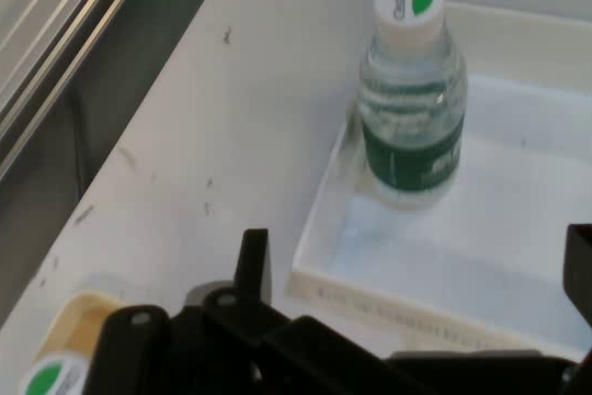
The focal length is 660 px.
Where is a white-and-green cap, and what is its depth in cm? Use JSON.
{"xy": [408, 6], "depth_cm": 30.6}
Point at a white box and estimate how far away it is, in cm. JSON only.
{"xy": [462, 273], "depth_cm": 43.0}
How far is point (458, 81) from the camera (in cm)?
34.9
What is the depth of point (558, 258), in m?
0.42
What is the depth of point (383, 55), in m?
0.33
